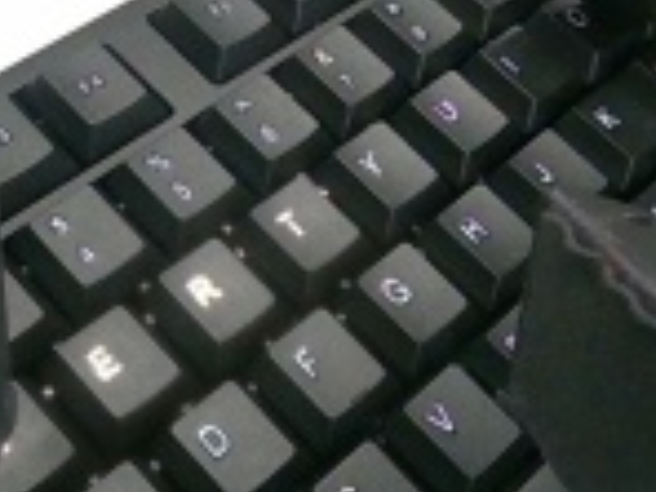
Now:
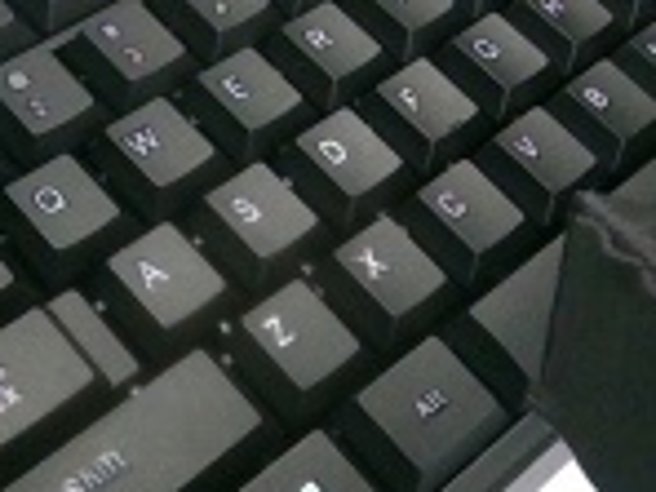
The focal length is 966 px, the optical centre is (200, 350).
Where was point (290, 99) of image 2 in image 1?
[164, 374]
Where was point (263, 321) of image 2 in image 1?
out of view
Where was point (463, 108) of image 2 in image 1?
[366, 374]
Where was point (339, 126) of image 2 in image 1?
[221, 406]
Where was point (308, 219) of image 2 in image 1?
out of view
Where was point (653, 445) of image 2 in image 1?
on the gripper
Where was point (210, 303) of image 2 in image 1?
out of view
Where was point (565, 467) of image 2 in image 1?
out of view
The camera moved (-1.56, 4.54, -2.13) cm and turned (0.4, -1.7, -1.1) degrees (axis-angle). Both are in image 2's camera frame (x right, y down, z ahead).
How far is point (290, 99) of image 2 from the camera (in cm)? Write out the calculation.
Match in image 1: (164, 374)
Lens distortion: small
Corrected for the turn = (164, 374) rotated by (-0.4, 1.7, 1.1) degrees = (192, 380)
Shift in y = 380 - 99 = 281 px
Pixels from centre = 380 - 350 = 30 px
Depth = (focal length · move down - pixels from centre · move ahead) / shift = (966 · 4.54 - 30 · (-2.13)) / 281 = (4385.64 - (-63.9)) / 281 = 4449.54 / 281 = 15.8 cm
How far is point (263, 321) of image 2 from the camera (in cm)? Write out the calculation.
Match in image 1: out of view, so can't triangulate
Estimated depth ≈ 13.9 cm
